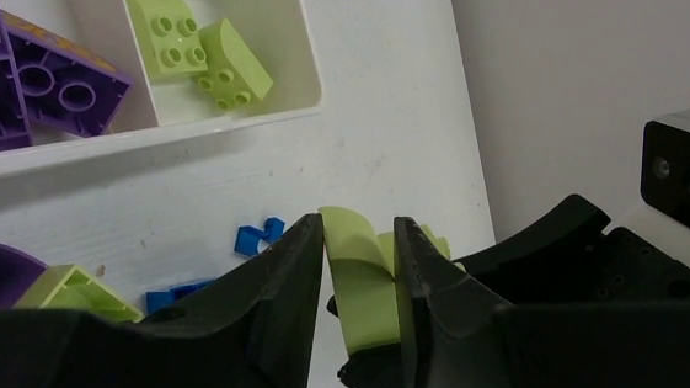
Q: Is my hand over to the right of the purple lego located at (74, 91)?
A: yes
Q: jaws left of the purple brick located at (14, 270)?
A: no
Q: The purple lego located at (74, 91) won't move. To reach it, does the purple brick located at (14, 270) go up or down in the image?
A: up
